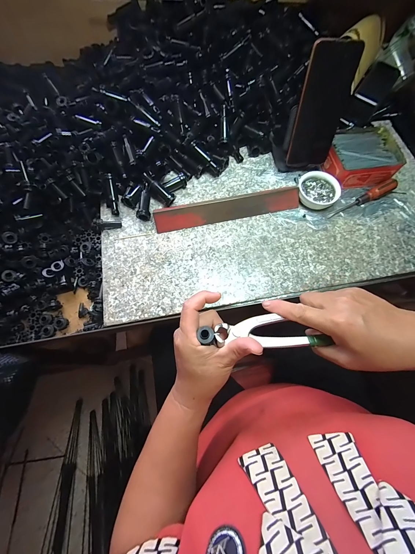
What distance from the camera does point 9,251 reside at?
1.172 feet

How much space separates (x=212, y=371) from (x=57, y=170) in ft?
1.32

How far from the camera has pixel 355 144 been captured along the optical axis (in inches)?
17.29

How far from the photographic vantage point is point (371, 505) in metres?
0.17

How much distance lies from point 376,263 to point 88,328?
486mm

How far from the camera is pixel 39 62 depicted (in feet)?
1.65

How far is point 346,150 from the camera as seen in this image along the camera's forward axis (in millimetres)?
434

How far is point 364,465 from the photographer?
198mm

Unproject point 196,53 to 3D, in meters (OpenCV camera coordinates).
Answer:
(-0.021, -0.413, 0.423)

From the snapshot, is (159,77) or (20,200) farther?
(159,77)

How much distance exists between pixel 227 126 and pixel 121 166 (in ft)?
0.71

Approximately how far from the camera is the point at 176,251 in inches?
15.32

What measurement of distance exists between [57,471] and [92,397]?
0.984 ft

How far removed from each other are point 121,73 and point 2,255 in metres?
0.40

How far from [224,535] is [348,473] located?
11.5 centimetres

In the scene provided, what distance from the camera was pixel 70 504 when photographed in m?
0.91

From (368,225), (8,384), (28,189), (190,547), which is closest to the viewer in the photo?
(190,547)

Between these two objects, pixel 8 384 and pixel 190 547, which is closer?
pixel 190 547

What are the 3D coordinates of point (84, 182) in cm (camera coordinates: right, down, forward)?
(-21.3, -16.4, 39.8)

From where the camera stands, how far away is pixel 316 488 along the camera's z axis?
0.636 feet

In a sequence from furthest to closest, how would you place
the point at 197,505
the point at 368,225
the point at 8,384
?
the point at 368,225, the point at 8,384, the point at 197,505

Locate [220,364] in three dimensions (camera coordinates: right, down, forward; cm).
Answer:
(1.3, 9.1, 24.1)
